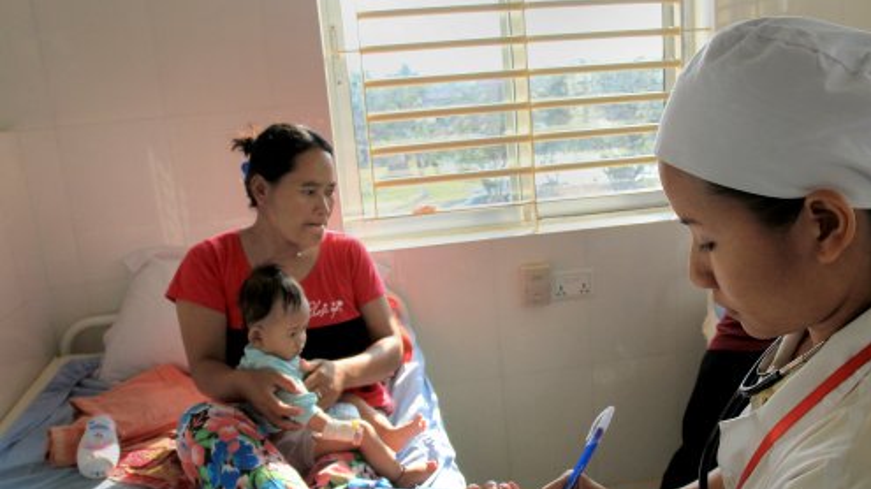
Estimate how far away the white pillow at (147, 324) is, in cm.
245.7
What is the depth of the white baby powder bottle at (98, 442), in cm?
195.5
